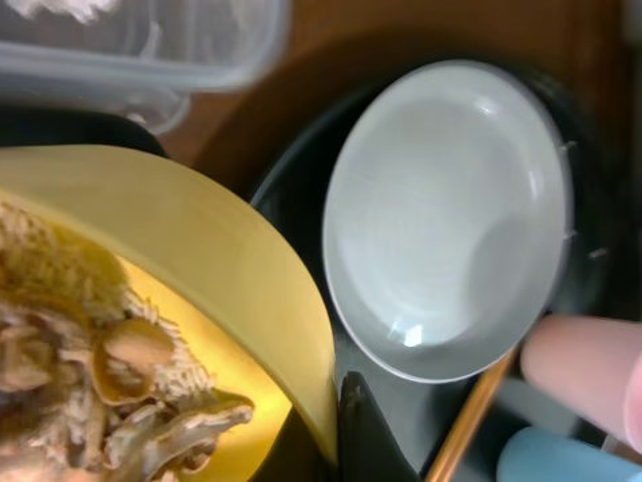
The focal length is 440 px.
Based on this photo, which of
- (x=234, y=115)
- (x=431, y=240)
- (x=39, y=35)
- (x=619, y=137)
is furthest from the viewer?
(x=619, y=137)

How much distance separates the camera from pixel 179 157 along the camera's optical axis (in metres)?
0.21

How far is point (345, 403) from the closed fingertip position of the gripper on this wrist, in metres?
0.02

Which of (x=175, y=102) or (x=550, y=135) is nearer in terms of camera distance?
(x=175, y=102)

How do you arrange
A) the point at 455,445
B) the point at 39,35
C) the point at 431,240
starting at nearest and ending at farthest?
the point at 39,35, the point at 431,240, the point at 455,445

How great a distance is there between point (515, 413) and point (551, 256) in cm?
12.2

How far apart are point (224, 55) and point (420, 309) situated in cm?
18.2

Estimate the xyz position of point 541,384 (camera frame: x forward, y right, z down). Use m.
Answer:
(0.310, 0.162, 0.106)

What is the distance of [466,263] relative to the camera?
0.925ft

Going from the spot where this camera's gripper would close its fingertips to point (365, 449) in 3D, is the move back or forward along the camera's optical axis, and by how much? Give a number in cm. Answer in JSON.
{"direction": "back", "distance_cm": 3.3}

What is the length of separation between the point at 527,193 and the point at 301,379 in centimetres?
26.8

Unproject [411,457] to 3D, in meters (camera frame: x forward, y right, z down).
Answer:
(0.282, 0.059, 0.142)

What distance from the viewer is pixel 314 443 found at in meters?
0.06

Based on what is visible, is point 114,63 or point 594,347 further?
point 594,347

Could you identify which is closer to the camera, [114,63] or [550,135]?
[114,63]

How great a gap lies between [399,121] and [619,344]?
197 mm

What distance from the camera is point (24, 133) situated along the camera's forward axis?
149 mm

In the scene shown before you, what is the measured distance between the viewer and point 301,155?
22.7 cm

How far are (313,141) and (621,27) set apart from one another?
29.1 centimetres

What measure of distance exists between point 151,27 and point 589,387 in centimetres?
31.9

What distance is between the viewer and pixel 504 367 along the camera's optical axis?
30.6 centimetres

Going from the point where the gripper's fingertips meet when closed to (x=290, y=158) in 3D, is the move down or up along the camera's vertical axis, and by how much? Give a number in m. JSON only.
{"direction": "up", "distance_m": 0.076}

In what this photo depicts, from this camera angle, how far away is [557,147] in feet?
0.91

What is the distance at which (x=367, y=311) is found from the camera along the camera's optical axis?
0.825ft

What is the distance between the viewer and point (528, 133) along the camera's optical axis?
27.3 cm

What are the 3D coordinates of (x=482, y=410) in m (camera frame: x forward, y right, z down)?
(0.299, 0.113, 0.119)

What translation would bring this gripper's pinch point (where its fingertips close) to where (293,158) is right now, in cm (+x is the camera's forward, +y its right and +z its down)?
(12.9, -1.7, -7.6)
